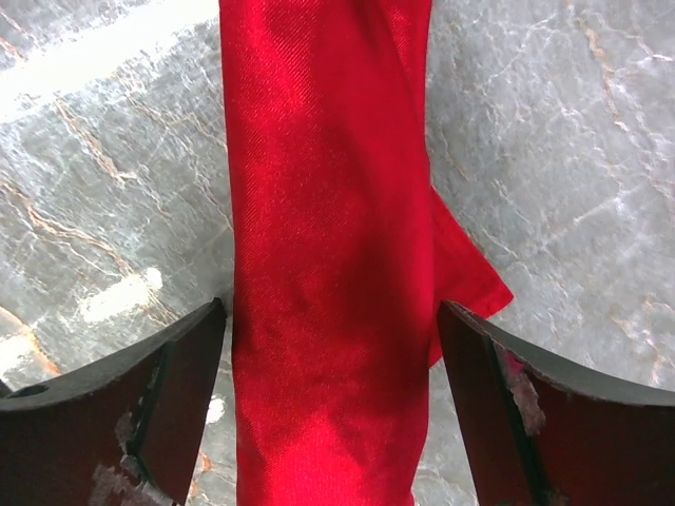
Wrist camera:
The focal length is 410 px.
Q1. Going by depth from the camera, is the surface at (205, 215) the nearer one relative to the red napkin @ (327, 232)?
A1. No.

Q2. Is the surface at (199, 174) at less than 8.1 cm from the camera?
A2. No.

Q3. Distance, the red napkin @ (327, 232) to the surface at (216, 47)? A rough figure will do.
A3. About 7 cm.

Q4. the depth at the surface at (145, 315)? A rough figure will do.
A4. About 15 cm.

